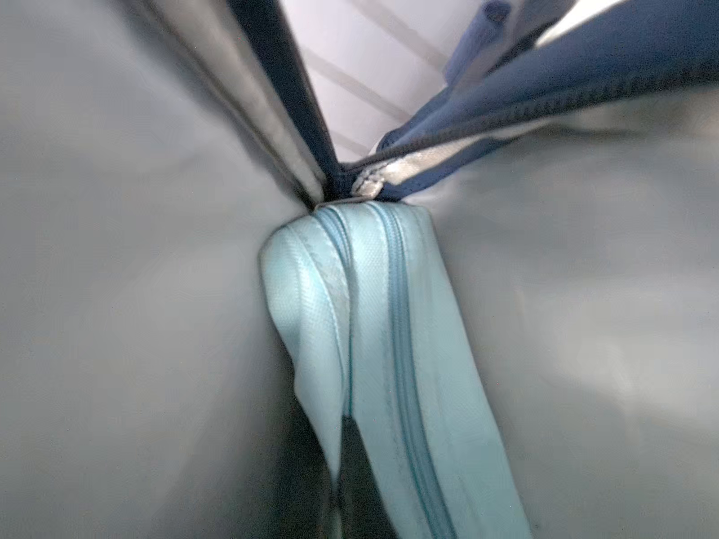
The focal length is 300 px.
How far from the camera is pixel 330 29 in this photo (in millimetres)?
239

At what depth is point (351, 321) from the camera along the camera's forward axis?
11.7 centimetres

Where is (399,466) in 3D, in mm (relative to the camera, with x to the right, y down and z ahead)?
(12, 60, 102)

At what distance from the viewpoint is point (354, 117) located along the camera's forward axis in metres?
0.311

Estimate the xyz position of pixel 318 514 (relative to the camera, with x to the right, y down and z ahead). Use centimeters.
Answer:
(-0.9, 4.6, 6.2)

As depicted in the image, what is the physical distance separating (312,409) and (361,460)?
0.021 metres

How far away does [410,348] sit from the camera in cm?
12.2

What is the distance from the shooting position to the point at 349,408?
0.352ft

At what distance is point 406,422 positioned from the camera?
107 millimetres

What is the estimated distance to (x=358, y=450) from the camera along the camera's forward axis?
3.07 inches

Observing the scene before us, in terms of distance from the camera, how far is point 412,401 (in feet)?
0.367

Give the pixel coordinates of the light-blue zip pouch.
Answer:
(386, 326)

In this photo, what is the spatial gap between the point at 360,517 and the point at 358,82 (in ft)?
0.988
